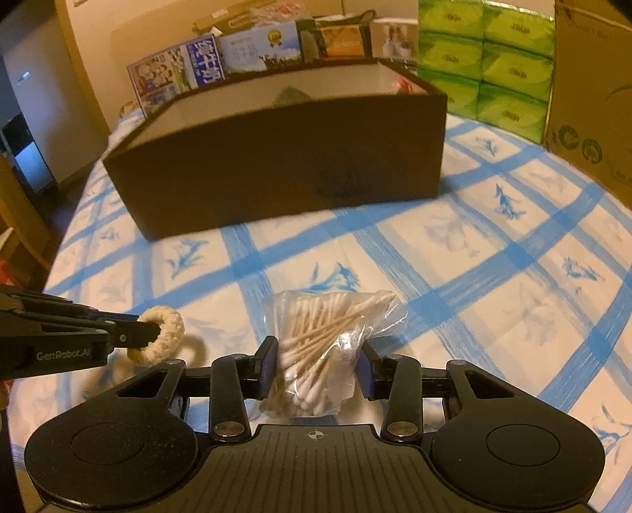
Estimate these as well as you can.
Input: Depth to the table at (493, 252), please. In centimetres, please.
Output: 23 centimetres
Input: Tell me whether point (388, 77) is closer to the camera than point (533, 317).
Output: No
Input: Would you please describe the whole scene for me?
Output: A black gripper reaches over a table covered with a blue and white checked cloth, with a clear bag of white-tipped sticks between its jaws. A long, open dark brown box sits further back, with green packages and various small boxes behind it. Another black device holding a beige ring is visible on the left.
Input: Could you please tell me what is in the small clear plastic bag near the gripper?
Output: It appears to be a bundle of cotton swabs.
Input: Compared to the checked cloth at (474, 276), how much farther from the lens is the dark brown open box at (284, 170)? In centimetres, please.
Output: 4 centimetres
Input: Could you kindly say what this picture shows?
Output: It shows a black gripper at a clear bag of cotton swabs on a table with a checked cloth, with boxes and green packages in the background.
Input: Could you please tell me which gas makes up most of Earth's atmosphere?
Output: Nitrogen
